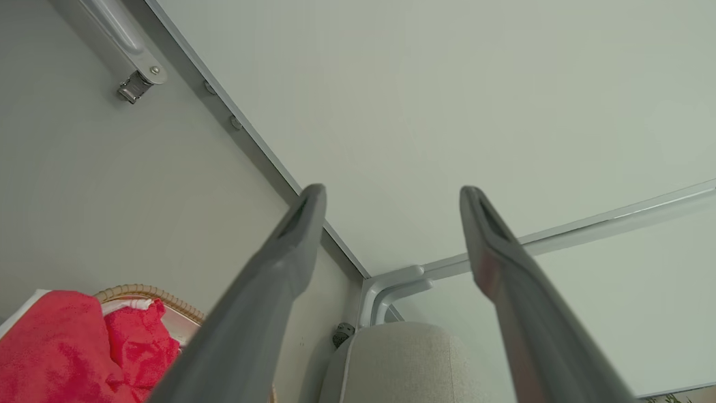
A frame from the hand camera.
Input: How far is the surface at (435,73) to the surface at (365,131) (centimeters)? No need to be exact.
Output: 19 centimeters
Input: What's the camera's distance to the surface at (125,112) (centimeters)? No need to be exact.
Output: 58 centimeters
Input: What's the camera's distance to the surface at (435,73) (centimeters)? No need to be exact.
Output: 60 centimeters
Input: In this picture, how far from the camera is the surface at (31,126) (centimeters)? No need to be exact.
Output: 46 centimeters
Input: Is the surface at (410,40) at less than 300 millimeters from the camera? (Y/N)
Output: N
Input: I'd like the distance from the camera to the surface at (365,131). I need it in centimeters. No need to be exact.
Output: 70 centimeters
